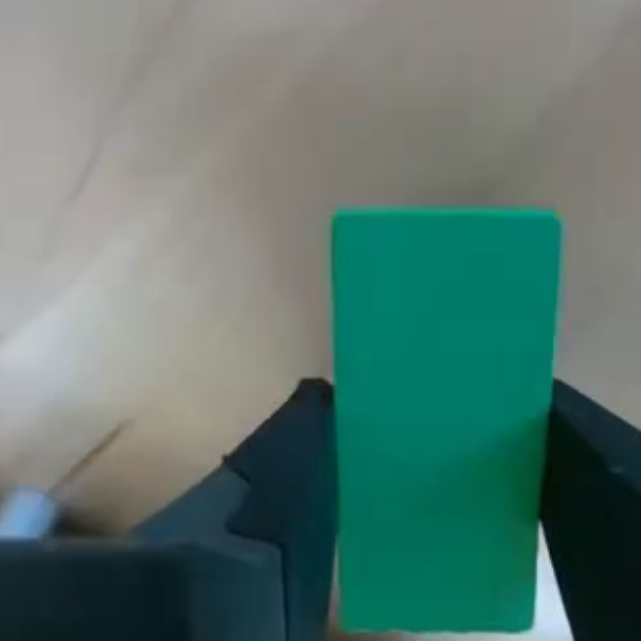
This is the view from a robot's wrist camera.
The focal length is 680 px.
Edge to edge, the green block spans 2.8 centimetres.
